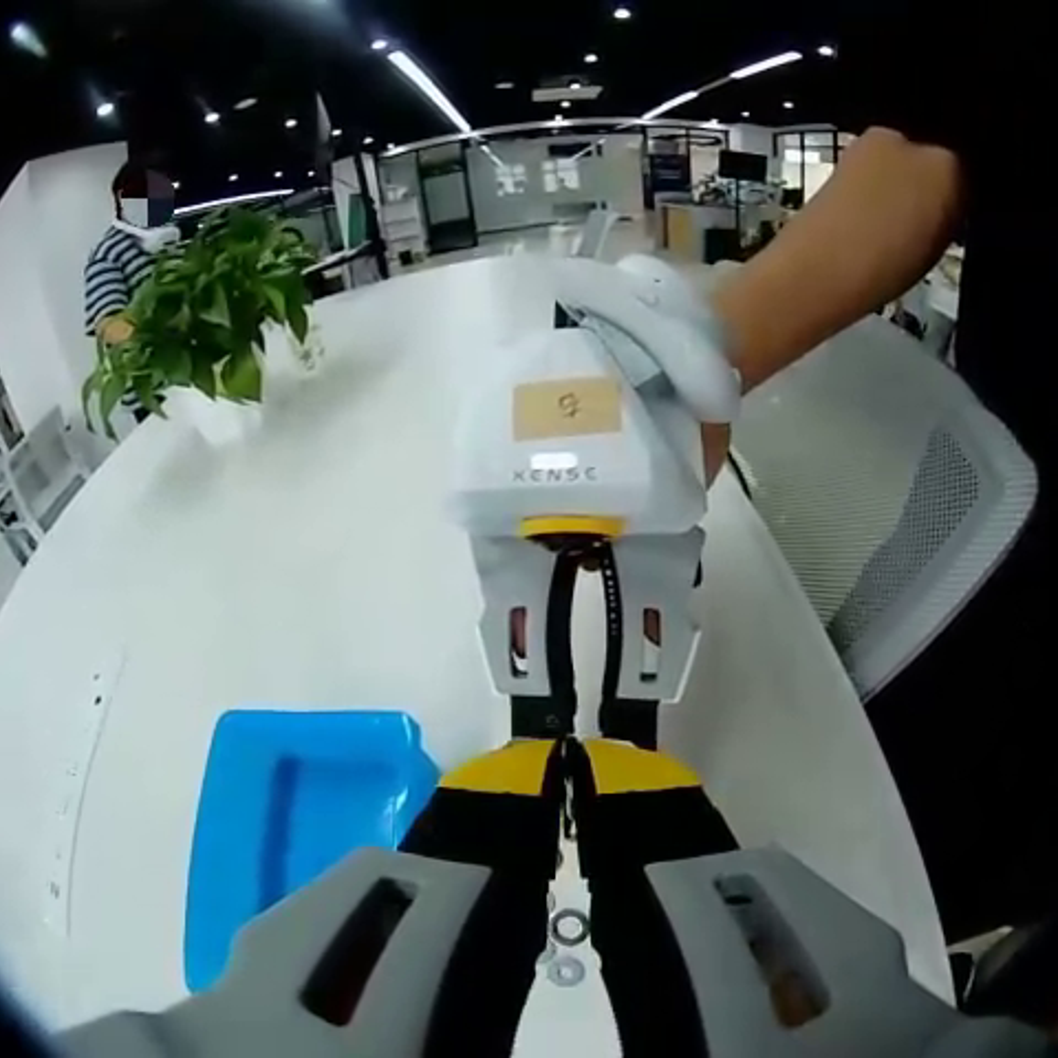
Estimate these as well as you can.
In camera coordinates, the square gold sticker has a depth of 10 cm.
